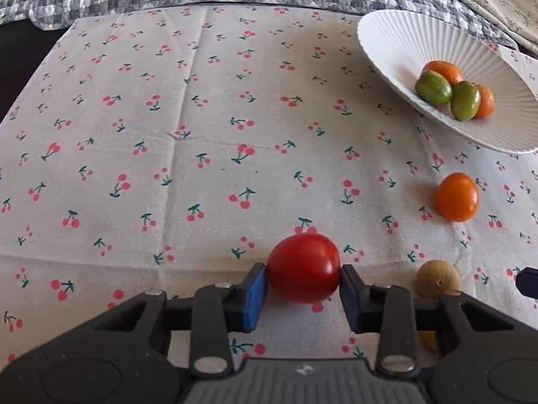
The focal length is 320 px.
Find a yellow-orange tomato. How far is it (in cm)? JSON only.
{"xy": [487, 102], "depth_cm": 25.7}
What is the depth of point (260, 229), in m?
0.189
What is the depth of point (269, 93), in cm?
25.3
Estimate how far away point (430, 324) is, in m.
0.091
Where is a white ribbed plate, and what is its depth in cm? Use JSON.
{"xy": [399, 42], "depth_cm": 29.8}
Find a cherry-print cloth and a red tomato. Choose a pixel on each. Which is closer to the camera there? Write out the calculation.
Cherry-print cloth: pixel (169, 143), depth ≈ 21.0 cm
Red tomato: pixel (304, 264), depth ≈ 13.9 cm
Comparison: 13.9 < 21.0
Answer: red tomato
